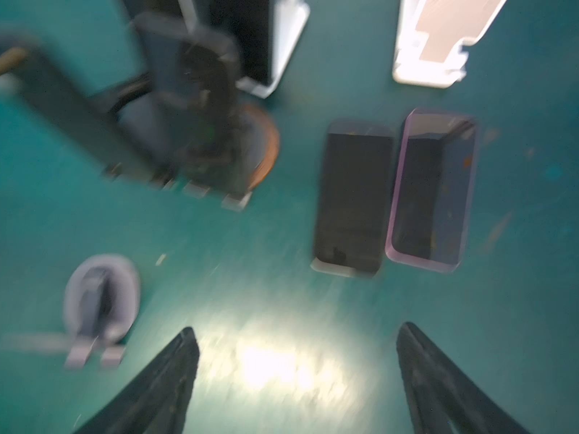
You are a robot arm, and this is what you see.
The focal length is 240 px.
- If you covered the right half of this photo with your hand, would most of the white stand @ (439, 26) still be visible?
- no
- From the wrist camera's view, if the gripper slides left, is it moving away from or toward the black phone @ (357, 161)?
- away from
